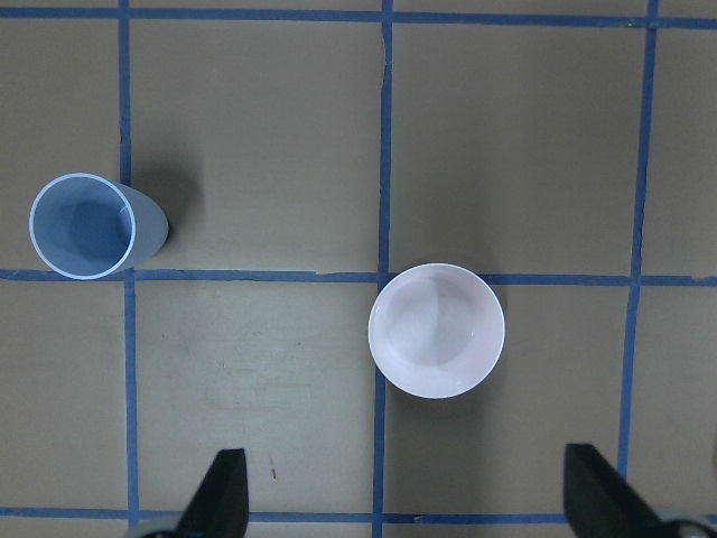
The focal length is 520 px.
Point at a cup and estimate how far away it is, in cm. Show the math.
Pixel: (95, 226)
Opposite edges: (78, 279), (112, 183)
Apparent size = sqrt((112 - 78)^2 + (279 - 183)^2) = 102 px
Physical size ≈ 8.7 cm
Distance = focal length * physical size / apparent size = 520 * 8.7 / 102 = 44.4 cm
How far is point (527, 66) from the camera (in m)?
0.476
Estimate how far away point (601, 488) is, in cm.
12.2
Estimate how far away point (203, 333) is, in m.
0.497
